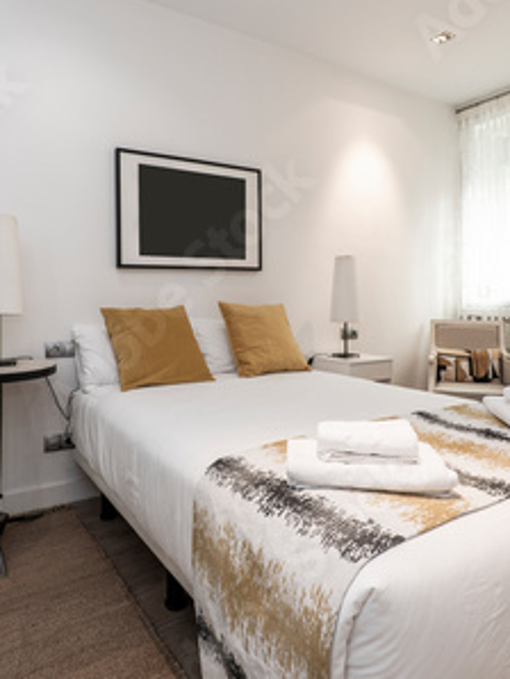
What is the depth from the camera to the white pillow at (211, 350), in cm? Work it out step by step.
Edge pixels: (199, 317), (218, 377)
True size parallel to the image plane ≈ 39.1 cm
Apparent size = √((218 - 199)² + (377 - 317)²) = 63 px
Focal length ≈ 470 px
Depth = focal length × true size / apparent size = 470 × 39.1 / 63 = 291.7 cm
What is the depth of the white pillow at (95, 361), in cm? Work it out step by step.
Edge pixels: (90, 323), (99, 388)
True size parallel to the image plane ≈ 35.4 cm
Apparent size = √((99 - 90)² + (388 - 323)²) = 66 px
Depth = focal length × true size / apparent size = 470 × 35.4 / 66 = 252.1 cm
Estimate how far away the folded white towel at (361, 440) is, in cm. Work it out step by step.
Edge pixels: (316, 440), (418, 440)
True size parallel to the image plane ≈ 26.9 cm
Apparent size = 418 - 316 = 102 px
Depth = focal length × true size / apparent size = 470 × 26.9 / 102 = 124.0 cm
